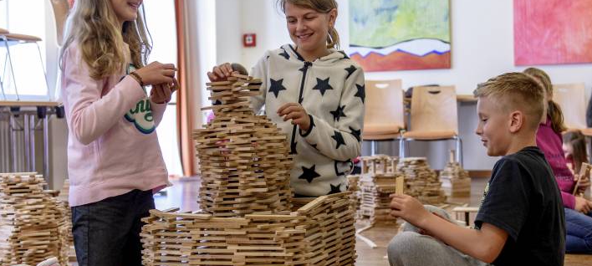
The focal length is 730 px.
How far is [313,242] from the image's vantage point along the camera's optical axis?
194 centimetres

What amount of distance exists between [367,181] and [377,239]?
918 millimetres

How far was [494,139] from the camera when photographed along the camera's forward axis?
7.32 ft

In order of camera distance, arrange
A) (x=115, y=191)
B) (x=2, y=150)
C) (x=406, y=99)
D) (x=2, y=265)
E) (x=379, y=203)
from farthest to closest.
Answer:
(x=406, y=99) → (x=2, y=150) → (x=379, y=203) → (x=2, y=265) → (x=115, y=191)

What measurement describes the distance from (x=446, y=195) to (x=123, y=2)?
15.0 ft

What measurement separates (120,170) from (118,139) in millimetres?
91

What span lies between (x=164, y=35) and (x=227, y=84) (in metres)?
7.25

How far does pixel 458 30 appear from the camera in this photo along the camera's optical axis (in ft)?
30.2

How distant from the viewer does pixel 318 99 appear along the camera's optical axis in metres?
2.29

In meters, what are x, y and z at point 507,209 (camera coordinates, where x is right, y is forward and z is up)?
(0.59, 2.03, -0.21)

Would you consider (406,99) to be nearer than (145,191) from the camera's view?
No

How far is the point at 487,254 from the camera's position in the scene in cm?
205

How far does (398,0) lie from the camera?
936cm

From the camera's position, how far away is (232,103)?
201cm

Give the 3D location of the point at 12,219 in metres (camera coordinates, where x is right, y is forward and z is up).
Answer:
(-1.32, 3.41, -0.40)

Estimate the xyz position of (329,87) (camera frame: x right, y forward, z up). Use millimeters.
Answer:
(108, 2311, 145)

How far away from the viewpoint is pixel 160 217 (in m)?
1.98

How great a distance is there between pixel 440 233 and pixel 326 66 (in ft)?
2.10

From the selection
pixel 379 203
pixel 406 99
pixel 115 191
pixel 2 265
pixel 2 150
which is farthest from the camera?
pixel 406 99

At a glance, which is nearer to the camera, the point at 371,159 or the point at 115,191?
the point at 115,191

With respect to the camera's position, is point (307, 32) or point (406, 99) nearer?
point (307, 32)

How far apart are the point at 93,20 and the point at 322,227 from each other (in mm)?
901

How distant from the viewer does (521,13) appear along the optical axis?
351 inches
